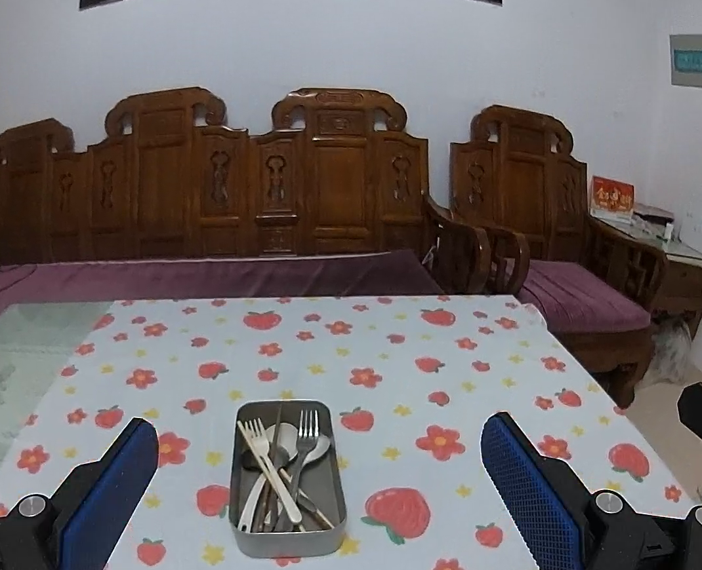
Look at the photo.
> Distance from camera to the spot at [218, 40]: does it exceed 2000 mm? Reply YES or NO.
NO
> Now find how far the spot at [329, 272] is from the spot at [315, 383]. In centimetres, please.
75.5
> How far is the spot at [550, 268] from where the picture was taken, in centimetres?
153.1
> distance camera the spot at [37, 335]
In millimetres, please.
702
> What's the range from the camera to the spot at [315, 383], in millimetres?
648
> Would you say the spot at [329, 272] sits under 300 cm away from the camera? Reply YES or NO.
YES
